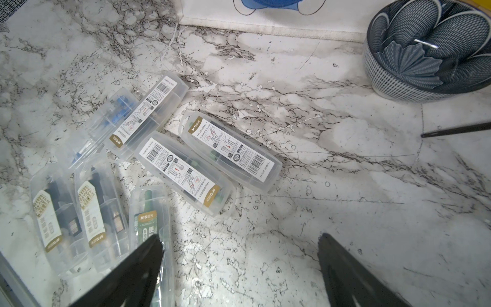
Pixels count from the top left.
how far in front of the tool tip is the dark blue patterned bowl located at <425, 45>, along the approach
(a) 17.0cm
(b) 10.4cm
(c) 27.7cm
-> (a) 17.0cm
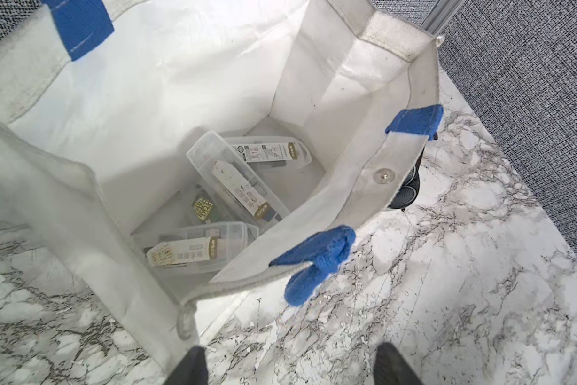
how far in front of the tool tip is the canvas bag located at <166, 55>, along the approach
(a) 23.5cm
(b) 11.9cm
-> (a) 23.5cm
